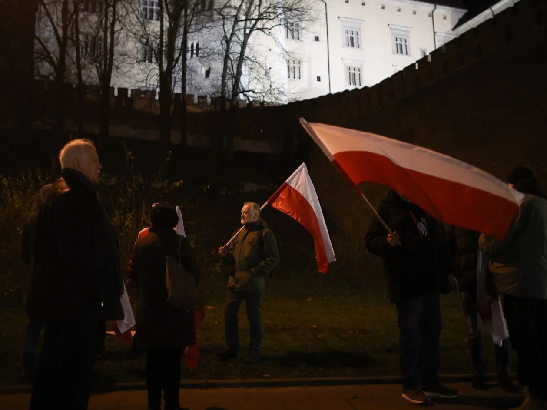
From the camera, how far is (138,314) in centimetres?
452

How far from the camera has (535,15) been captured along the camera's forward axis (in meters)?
18.4

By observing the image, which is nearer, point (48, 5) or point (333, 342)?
point (333, 342)

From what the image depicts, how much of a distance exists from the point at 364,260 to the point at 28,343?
972cm

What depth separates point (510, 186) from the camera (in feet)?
14.8

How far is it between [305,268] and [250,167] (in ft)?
34.5

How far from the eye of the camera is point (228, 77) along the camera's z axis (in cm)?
2943

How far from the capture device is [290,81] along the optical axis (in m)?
44.2

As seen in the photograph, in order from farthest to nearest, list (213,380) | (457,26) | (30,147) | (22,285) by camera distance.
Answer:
(457,26) > (30,147) > (22,285) > (213,380)

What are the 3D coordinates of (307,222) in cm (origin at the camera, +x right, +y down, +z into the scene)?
(43, 22, 708)

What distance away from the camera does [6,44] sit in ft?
74.0

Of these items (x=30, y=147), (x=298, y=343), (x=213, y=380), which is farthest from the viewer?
(x=30, y=147)

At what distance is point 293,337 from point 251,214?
230 cm

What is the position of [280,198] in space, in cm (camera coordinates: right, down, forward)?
(8, -8, 724)

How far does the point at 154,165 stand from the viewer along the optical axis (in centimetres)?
2615

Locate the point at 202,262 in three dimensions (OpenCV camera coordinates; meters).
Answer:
(-1.99, 1.61, 15.65)

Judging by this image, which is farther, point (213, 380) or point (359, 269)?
point (359, 269)

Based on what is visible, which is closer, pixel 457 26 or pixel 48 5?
pixel 48 5

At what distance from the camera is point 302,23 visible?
135 ft

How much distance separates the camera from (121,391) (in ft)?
17.3

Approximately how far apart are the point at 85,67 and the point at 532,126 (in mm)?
21913

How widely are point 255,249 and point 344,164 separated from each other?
2049 mm

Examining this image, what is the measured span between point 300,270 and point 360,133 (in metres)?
13.0
